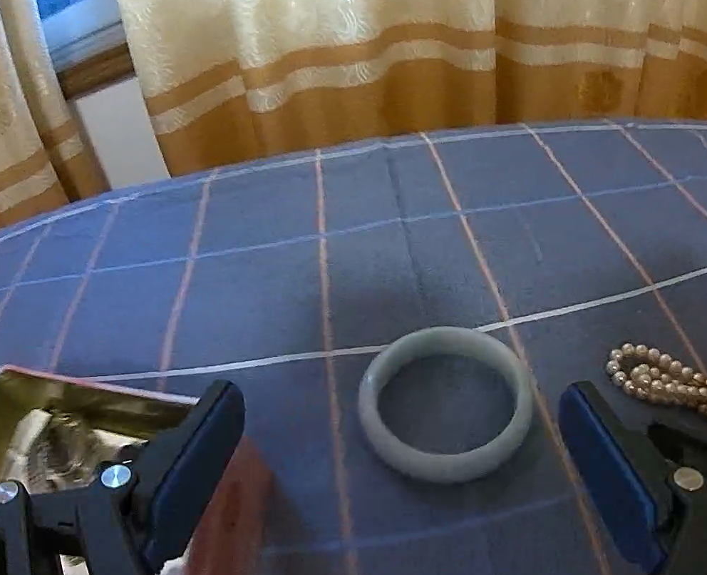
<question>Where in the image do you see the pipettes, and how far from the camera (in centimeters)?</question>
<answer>no pipettes in view</answer>
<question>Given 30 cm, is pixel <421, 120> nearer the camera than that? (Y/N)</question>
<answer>N</answer>
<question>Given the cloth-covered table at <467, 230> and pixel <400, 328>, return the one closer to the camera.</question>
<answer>pixel <400, 328></answer>
